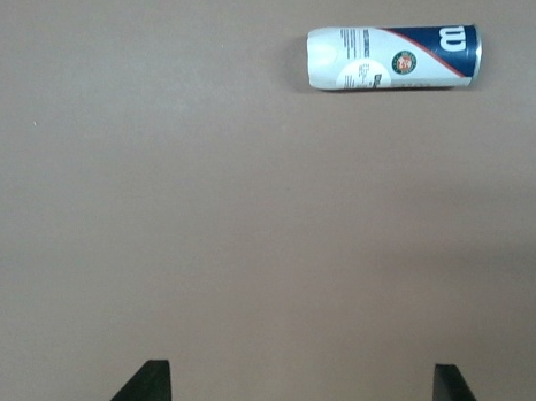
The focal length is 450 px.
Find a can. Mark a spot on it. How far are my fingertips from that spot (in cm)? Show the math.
Where the fingertips would meet: pixel (303, 389), depth ≈ 16.4 cm
Can: pixel (357, 58), depth ≈ 54.1 cm
Forward = object depth − fingertip depth = 54.1 − 16.4 = 37.7 cm
Right of the fingertips ≈ 4.2 cm
Down from the fingertips ≈ -26.1 cm
Straight-line distance = √(forward² + right² + down²) = √(37.7² + 4.2² + (-26.1)²) = 46.0 cm
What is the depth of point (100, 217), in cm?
64.8
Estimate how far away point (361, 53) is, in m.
0.539
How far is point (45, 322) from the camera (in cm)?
68.1
